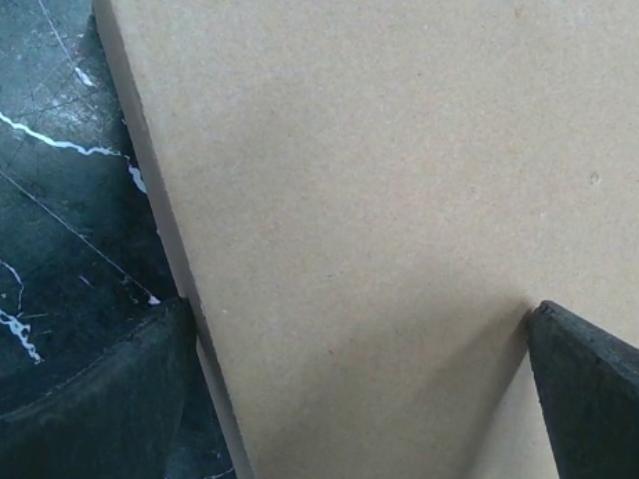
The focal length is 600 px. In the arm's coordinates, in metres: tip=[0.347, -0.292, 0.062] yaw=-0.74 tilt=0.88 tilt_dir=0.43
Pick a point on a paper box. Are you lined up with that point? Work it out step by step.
Paper box: pixel (451, 114)
Going straight down, the gripper lands at: (360, 309)
Offset right in the image ≈ 0.013 m
Offset up in the image ≈ 0.047 m
Image right, in the arm's axes = (cos(yaw), sin(yaw)) = (cos(-0.74), sin(-0.74)) = (0.738, -0.674)
Image up, in the arm's axes = (-sin(yaw), cos(yaw)) = (0.674, 0.738)
Move = offset right · image right + offset up · image up = 0.013 · (0.738, -0.674) + 0.047 · (0.674, 0.738) = (0.041, 0.026) m
Target = tip + move = (0.347, -0.292) + (0.041, 0.026) = (0.388, -0.266) m
Length of the move = √(0.041² + 0.026²) = 0.049 m
Lined up (within 0.02 m)? 0.049 ≥ 0.02, so no
